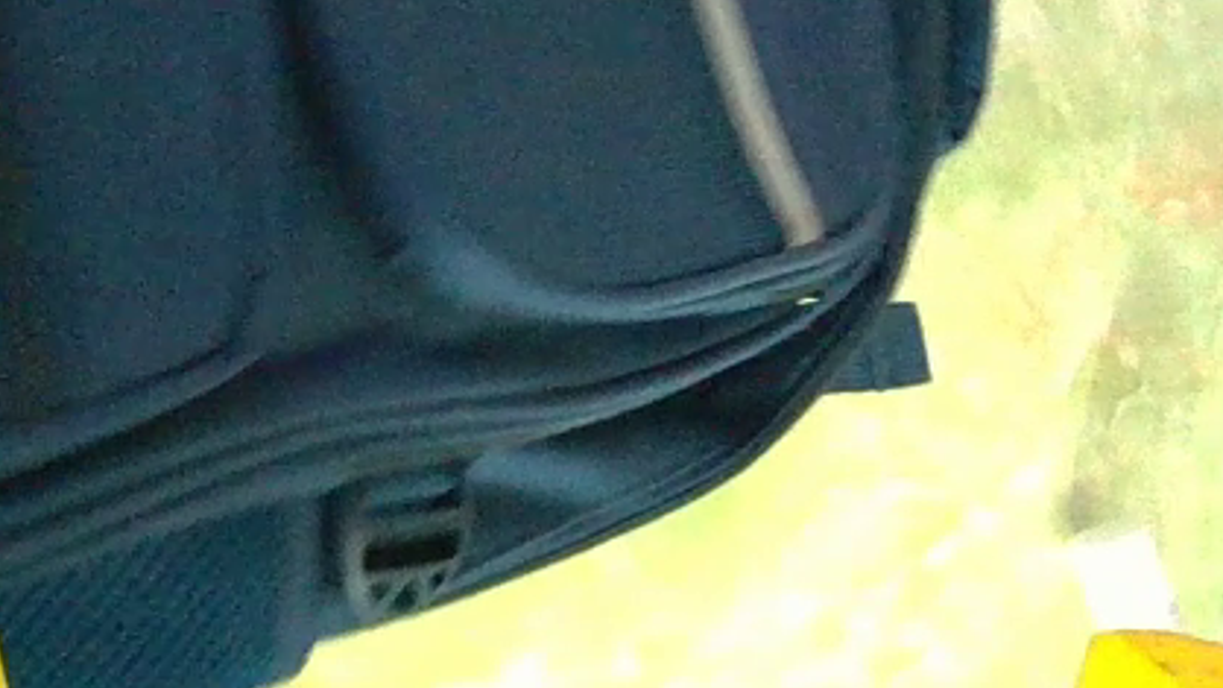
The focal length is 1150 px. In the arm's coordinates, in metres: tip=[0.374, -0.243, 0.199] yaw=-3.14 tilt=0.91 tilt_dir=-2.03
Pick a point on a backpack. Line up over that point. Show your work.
Backpack: pixel (323, 51)
Going straight down, the gripper lands at: (185, 587)
Offset right in the picture ~ 0.008 m
Offset up in the picture ~ 0.089 m
Picture right, in the arm's axes = (cos(yaw), sin(yaw)) = (cos(-3.14), sin(-3.14)) = (-1.000, -0.002)
Picture up, in the arm's axes = (-sin(yaw), cos(yaw)) = (0.002, -1.000)
Move = offset right * picture right + offset up * picture up = 0.008 * (-1.000, -0.002) + 0.089 * (0.002, -1.000) = (-0.008, -0.089) m
New position = tip + move = (0.374, -0.243) + (-0.008, -0.089) = (0.366, -0.332) m
Length of the move = sqrt((-0.008)**2 + (-0.089)**2) = 0.089 m
Lined up before the move (within 0.02 m)? 0.089 >= 0.02, so no
